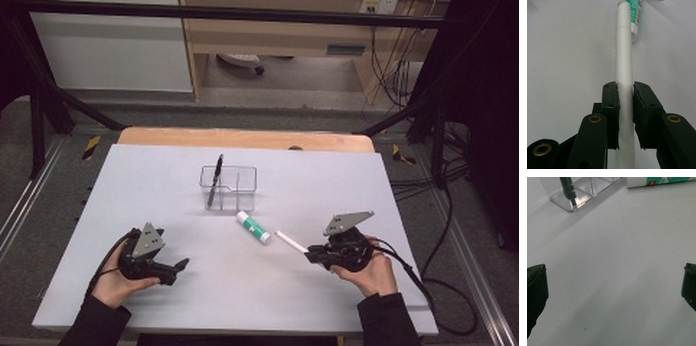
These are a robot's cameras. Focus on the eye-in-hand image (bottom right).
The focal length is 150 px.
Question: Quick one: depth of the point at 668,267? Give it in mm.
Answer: 149 millimetres

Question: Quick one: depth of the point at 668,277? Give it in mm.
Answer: 143 millimetres

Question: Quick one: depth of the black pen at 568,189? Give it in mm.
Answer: 187 millimetres

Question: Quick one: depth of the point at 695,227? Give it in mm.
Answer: 174 millimetres

